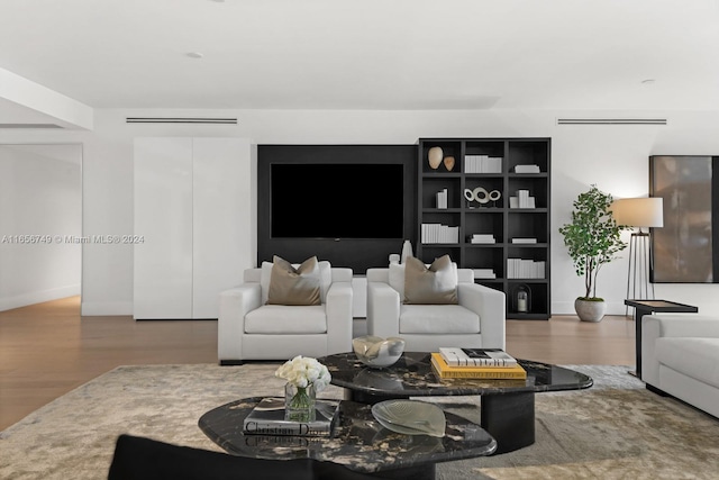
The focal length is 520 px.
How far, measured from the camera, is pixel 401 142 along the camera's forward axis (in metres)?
6.84

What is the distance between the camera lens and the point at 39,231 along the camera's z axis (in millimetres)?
8531

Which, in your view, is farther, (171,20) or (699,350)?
(171,20)

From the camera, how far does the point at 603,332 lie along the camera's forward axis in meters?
5.68

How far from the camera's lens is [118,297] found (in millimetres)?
6805

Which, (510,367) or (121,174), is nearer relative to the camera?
(510,367)

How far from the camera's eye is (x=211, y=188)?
21.0 feet

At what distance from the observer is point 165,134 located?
6.79m

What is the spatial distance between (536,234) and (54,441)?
19.0ft

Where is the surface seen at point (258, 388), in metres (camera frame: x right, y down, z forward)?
(-0.68, 1.01, 3.54)

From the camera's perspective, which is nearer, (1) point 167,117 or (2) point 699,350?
(2) point 699,350

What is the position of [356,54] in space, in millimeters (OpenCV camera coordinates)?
(-26, -1687, 4746)

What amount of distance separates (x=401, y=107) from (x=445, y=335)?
3.49 metres

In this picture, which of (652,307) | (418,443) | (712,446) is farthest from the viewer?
(652,307)

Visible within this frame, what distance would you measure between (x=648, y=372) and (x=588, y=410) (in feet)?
2.30

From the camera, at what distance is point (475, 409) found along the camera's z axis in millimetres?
3113

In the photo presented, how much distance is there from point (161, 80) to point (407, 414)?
15.9 ft

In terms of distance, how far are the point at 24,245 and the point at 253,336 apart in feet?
19.6

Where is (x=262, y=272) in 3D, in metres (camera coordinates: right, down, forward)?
(-0.91, 0.31, 4.89)

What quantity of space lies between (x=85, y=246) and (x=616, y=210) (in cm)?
673

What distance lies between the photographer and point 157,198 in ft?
20.9

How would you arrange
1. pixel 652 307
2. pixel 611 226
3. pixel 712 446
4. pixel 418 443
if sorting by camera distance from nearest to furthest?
1. pixel 418 443
2. pixel 712 446
3. pixel 652 307
4. pixel 611 226

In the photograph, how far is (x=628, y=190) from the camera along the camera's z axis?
681 centimetres
